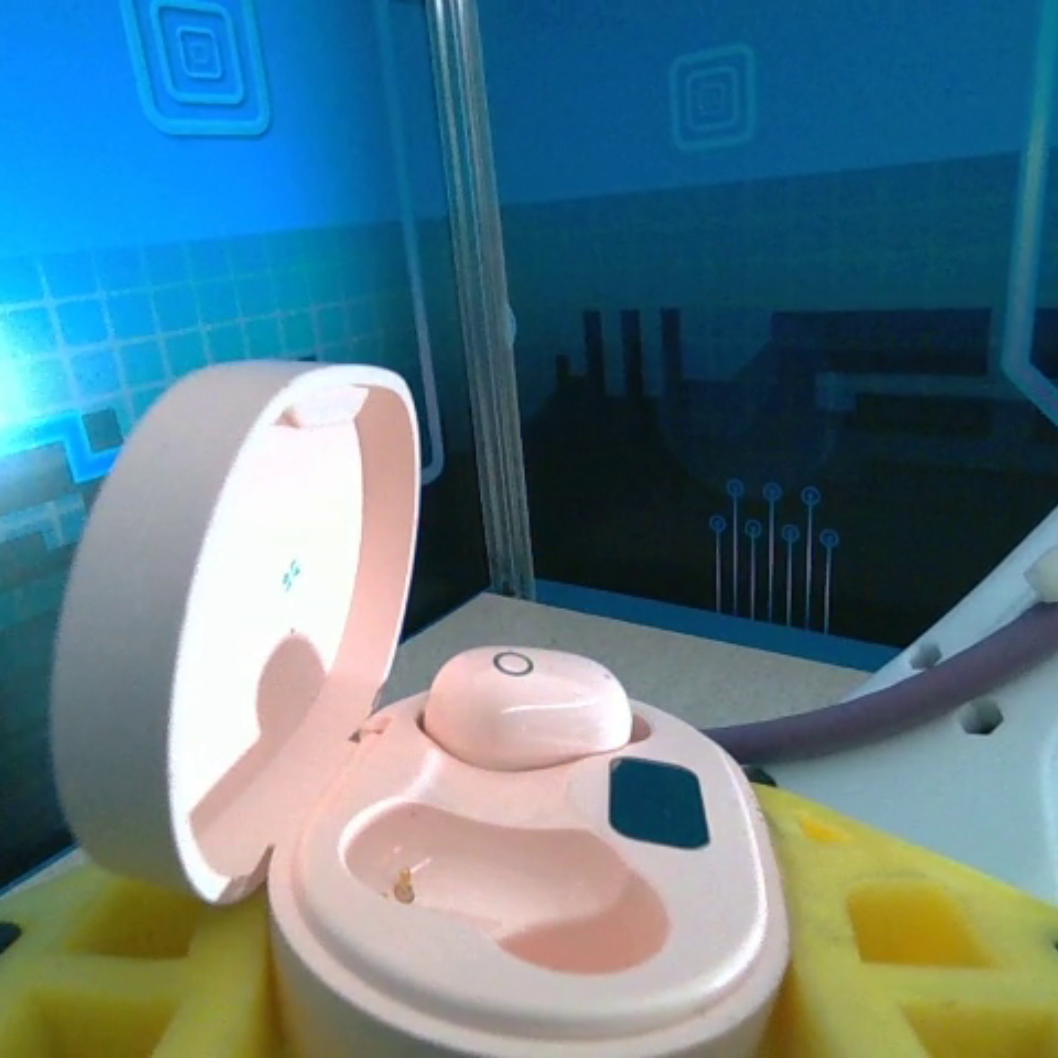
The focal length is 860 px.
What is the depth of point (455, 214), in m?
0.87
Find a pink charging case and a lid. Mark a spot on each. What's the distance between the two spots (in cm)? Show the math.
Pink charging case: pixel (580, 909), depth ≈ 6.5 cm
Lid: pixel (243, 560), depth ≈ 7.2 cm
Offset in the image plane ≈ 3.8 cm
Depth offset = 7.2 − 6.5 = 0.7 cm
Distance = √(offset in the image plane² + depth offset²) = √(3.8² + 0.7²) = 3.9 cm
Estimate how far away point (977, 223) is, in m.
0.64
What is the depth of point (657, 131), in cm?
75.2
